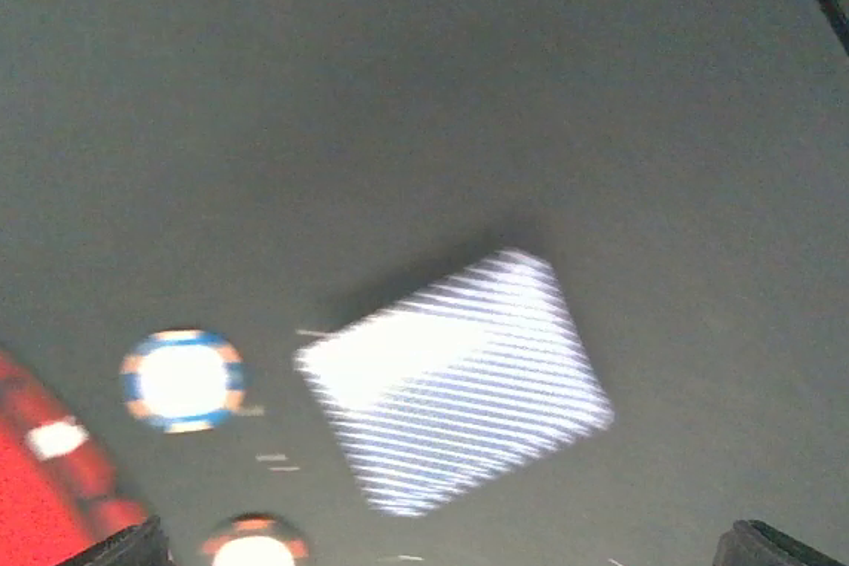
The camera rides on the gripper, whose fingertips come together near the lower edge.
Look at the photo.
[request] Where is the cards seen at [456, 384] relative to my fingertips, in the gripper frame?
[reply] 0.6cm right; 3.2cm down; 11.6cm forward
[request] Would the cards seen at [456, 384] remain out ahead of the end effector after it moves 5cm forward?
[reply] Yes
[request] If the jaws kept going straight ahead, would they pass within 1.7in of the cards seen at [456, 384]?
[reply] Yes
